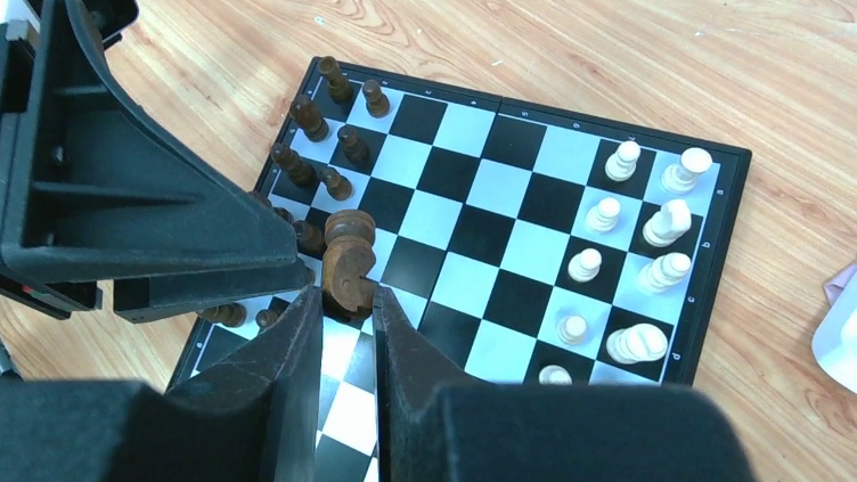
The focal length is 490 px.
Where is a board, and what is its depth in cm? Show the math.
Location: (479, 182)
Opposite edges: (256, 187), (717, 286)
Span in pixels = √((717 − 256)² + (286 − 187)²) = 472 px
True span ≈ 28.2 cm
Distance = focal length × true span / span in pixels = 490 × 28.2 / 472 = 29.3 cm
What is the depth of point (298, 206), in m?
0.329
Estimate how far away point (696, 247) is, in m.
0.264
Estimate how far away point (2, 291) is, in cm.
15.6
